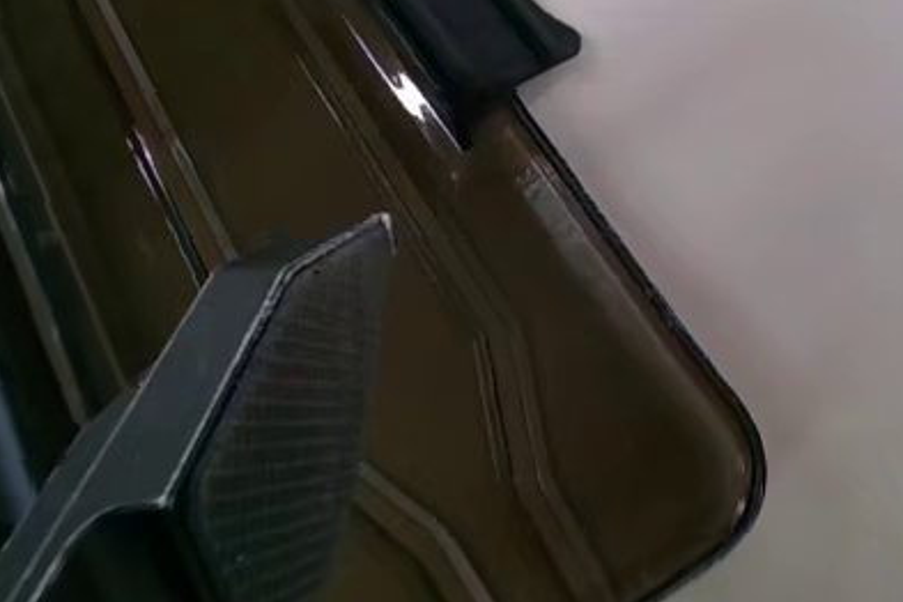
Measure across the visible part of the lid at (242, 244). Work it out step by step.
Actual size ≈ 8.7 cm
Edges: (54, 368), (487, 85)
Size in pixels = sqrt((487 - 54)^2 + (368 - 85)^2) = 517 px
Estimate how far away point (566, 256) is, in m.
0.15
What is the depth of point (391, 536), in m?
0.14
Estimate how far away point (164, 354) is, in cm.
6.8
